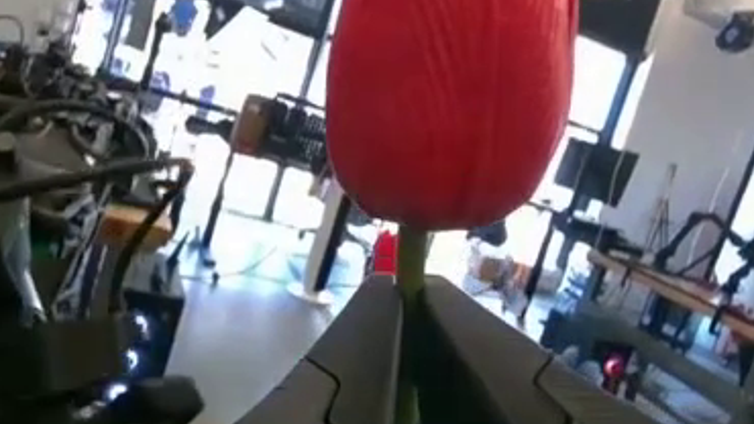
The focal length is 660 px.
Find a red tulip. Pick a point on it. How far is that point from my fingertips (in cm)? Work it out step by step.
Where the fingertips would meet: pixel (420, 307), depth ≈ 10.9 cm
Red tulip: pixel (455, 29), depth ≈ 9.0 cm
Forward = object depth - fingertip depth = 9.0 - 10.9 = -1.9 cm
Right of the fingertips ≈ 0.3 cm
Down from the fingertips ≈ -4.1 cm
Total distance = sqrt(forward^2 + right^2 + down^2) = sqrt((-1.9)^2 + 0.3^2 + (-4.1)^2) = 4.5 cm
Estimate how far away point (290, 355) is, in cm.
304.7
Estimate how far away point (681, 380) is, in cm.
312.2
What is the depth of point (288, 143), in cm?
371.5
